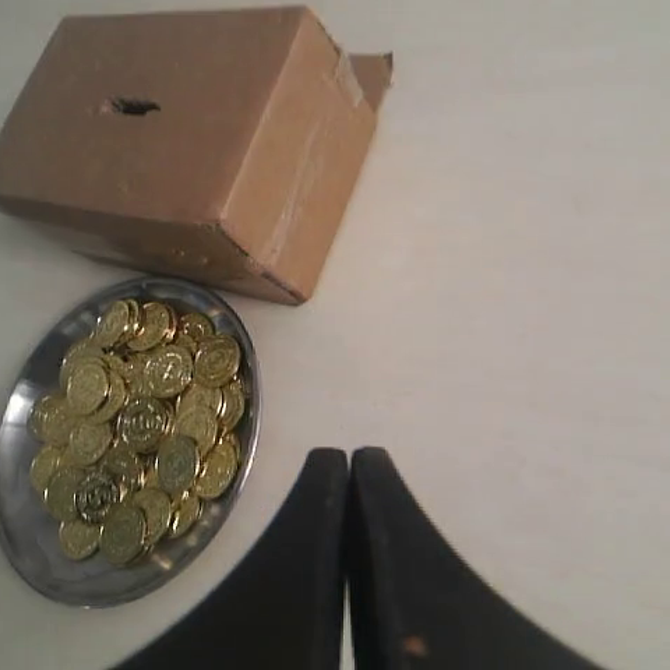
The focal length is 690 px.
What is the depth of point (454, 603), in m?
0.072
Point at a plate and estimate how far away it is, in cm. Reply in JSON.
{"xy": [18, 536], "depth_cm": 43.8}
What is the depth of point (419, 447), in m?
0.366
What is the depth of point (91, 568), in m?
0.413
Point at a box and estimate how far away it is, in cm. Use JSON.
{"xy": [180, 138], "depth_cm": 36.9}
